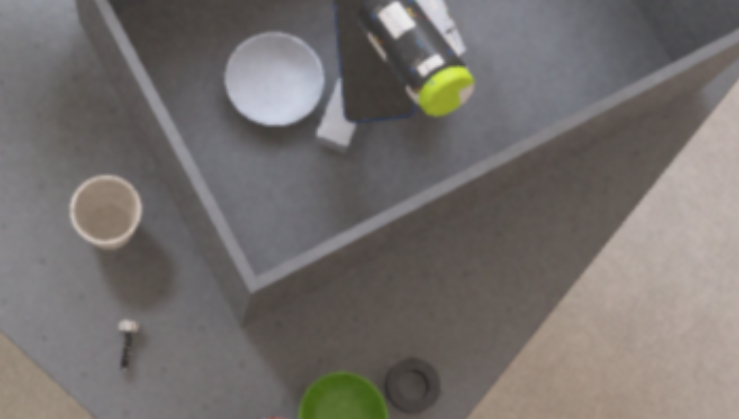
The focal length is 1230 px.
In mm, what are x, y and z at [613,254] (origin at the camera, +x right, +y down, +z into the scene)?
(403, 75, 2127)

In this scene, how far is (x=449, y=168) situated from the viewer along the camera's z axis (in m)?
1.400

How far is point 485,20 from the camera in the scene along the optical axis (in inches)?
57.12

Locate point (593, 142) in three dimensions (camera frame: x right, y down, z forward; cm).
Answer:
(24.8, -7.5, 140.9)

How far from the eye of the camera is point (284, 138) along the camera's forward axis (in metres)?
1.381

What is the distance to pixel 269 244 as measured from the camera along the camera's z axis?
4.427ft

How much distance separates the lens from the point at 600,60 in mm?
1458

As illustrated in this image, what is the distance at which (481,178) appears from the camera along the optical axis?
1202mm

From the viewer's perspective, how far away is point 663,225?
2.153 m

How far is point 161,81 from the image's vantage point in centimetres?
137.7
